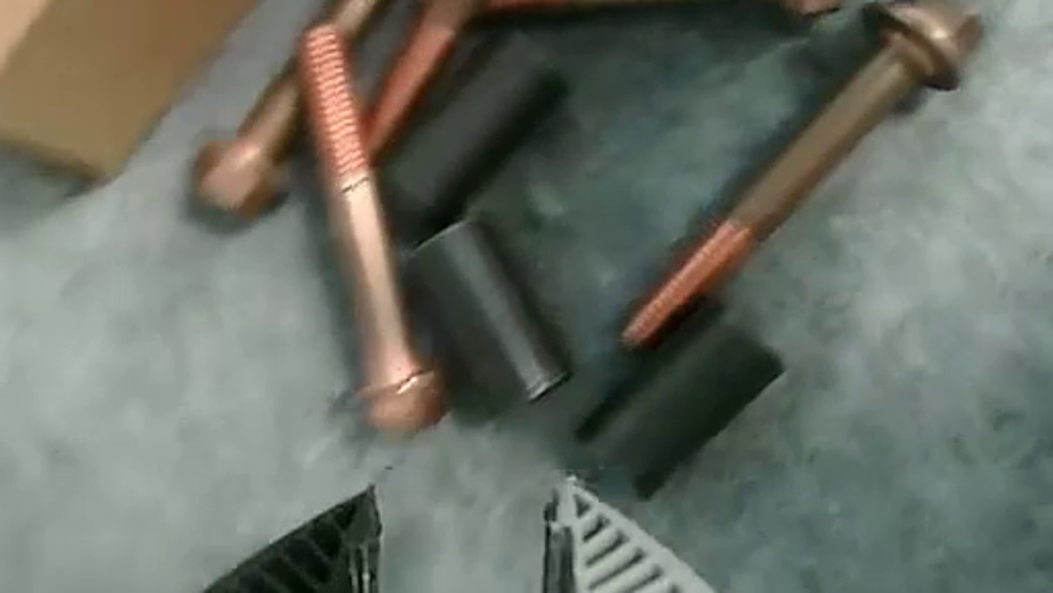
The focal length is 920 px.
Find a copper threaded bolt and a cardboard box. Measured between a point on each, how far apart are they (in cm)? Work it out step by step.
Copper threaded bolt: pixel (404, 390), depth ≈ 17.2 cm
Cardboard box: pixel (44, 19), depth ≈ 15.5 cm
Difference in the image plane ≈ 8.6 cm
Depth difference = 17.2 − 15.5 = 1.7 cm
Total distance = √(difference in the image plane² + depth difference²) = √(8.6² + 1.7²) = 8.8 cm
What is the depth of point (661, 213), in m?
0.174
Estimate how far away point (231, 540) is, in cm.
19.6
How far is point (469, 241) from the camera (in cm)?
17.0
